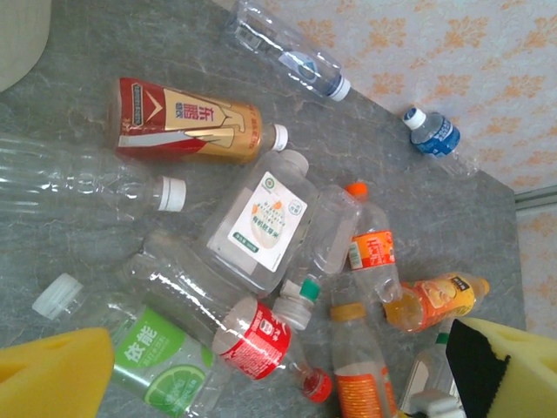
Between the white cap at (x=58, y=295) and the white label at (x=264, y=230), the nearer to the camera turns out to be the white cap.
The real-world width of the white label at (x=264, y=230) is close to 5.9cm.
Side to side, the width of the white cap at (x=58, y=295) is about 2.0cm.
